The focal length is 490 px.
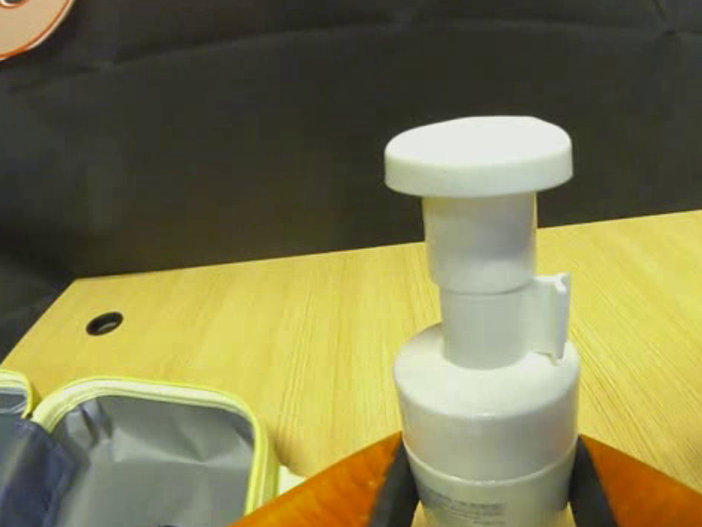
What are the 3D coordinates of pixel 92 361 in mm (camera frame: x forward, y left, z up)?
(514, 325, -132)

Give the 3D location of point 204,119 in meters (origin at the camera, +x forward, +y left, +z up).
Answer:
(0.527, 0.182, 0.185)

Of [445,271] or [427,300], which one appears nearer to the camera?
[445,271]

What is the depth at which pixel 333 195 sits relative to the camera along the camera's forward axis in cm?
59.7

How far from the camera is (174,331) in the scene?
0.551 meters

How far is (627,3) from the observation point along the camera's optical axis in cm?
41.8

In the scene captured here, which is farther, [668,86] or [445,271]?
[668,86]

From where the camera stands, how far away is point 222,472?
0.333 meters

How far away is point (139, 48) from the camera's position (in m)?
0.467

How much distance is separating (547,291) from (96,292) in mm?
720

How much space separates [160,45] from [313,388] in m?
0.443

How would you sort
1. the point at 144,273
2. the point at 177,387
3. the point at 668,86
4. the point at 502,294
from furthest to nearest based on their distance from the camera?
the point at 144,273 → the point at 668,86 → the point at 177,387 → the point at 502,294

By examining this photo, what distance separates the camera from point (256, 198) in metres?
0.600

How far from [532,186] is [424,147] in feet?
0.069

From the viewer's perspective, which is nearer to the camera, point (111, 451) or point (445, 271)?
point (445, 271)

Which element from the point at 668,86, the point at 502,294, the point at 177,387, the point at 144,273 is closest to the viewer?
the point at 502,294

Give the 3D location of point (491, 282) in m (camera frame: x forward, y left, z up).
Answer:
(0.089, -0.027, -0.004)

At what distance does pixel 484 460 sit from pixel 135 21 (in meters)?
0.573

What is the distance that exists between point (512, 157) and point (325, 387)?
15.45 inches

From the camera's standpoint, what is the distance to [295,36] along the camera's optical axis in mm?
465

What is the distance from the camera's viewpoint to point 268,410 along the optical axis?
0.415 meters

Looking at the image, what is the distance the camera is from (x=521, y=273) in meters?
0.089

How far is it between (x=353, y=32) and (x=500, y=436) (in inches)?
19.29
